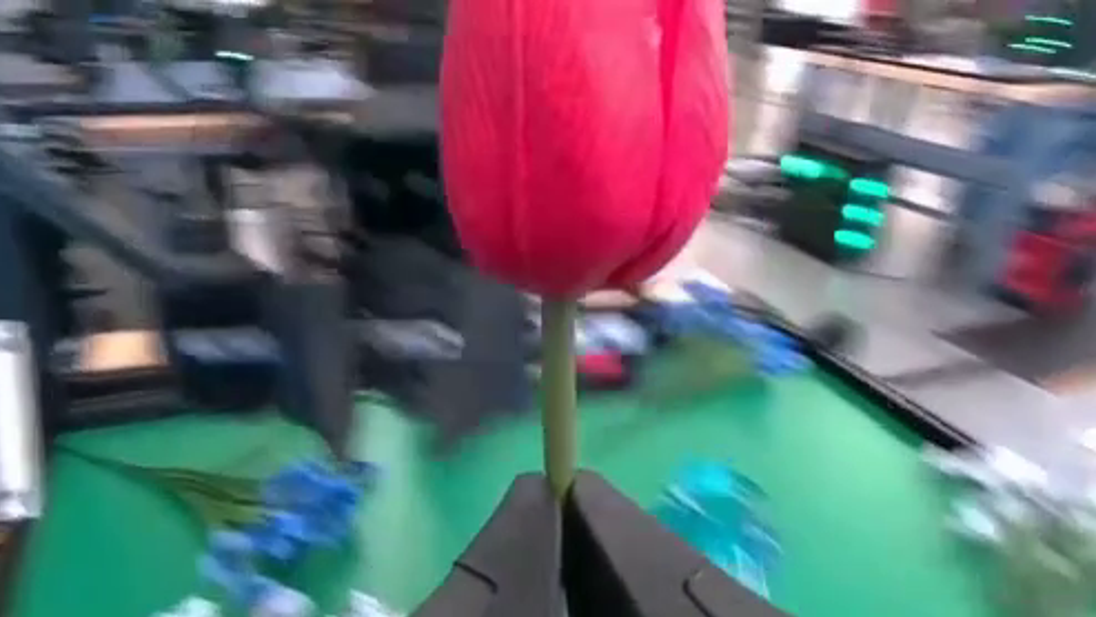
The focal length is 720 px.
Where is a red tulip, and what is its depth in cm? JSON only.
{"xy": [580, 78], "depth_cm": 8.3}
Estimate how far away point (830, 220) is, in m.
3.751
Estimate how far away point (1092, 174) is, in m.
3.215
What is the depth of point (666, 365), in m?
0.744
